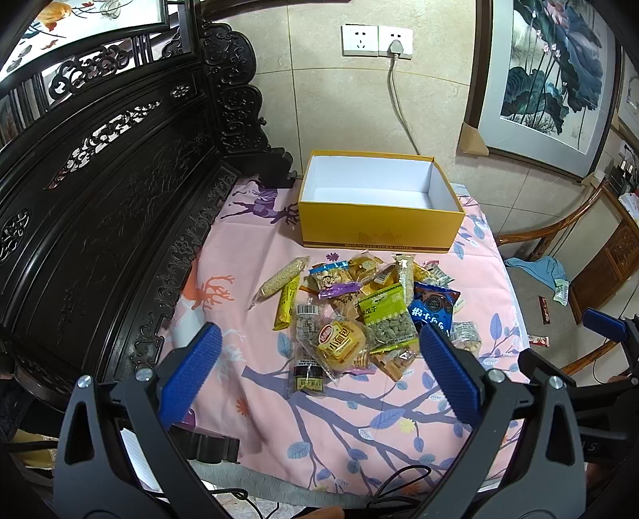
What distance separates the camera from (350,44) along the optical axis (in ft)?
1.39

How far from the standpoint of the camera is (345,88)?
524 millimetres

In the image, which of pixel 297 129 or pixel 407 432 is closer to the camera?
pixel 407 432

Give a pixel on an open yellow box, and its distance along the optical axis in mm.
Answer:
(380, 224), 454 mm

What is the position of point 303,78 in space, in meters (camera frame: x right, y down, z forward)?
(-0.040, -0.450, 0.509)

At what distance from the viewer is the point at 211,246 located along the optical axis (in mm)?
530

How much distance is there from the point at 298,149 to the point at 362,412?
0.67 meters

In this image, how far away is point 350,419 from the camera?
11.90 inches

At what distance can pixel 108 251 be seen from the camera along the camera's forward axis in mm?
270

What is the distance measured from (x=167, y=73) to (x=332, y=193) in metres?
0.52

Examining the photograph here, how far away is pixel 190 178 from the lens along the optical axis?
48.3 centimetres

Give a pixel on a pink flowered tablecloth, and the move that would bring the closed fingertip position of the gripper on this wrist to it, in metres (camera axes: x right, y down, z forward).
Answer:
(248, 359), offset (-0.116, 0.138, 0.235)

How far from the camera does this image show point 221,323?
0.40m

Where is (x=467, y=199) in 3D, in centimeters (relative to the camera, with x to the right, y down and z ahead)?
(43.3, -15.9, 60.9)

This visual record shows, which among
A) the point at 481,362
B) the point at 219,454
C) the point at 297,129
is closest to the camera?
the point at 219,454

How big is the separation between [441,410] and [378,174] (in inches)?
21.95

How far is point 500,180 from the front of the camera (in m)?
0.65

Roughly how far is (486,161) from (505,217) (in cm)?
29.7

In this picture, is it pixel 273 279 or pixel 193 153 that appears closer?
pixel 273 279
